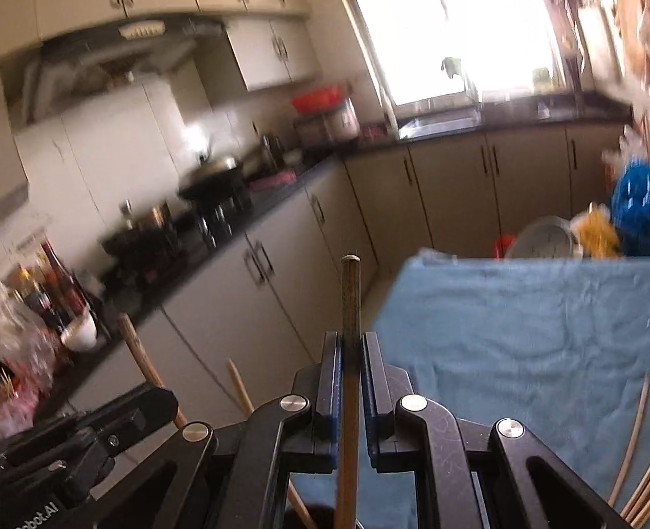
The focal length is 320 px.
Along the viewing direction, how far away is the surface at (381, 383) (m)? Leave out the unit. 0.090
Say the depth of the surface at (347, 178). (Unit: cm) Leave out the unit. 158.9
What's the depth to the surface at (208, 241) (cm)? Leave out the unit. 101.0
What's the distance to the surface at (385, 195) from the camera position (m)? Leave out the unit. 1.564
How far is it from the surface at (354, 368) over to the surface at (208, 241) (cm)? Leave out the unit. 98.8
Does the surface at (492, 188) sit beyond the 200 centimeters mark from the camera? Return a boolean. false
